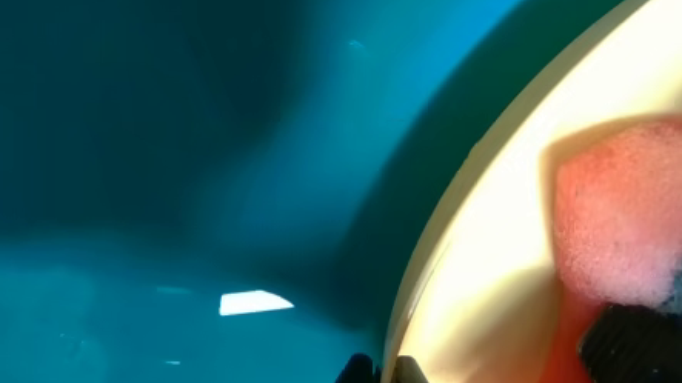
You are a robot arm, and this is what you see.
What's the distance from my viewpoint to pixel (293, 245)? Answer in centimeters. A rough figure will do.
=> 9cm.
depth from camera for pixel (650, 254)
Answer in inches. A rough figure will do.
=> 3in.
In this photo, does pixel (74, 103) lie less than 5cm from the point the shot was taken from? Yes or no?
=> No.
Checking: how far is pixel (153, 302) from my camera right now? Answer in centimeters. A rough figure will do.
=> 9cm.
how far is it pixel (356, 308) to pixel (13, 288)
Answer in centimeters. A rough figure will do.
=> 6cm.
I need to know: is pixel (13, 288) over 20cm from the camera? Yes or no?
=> No.
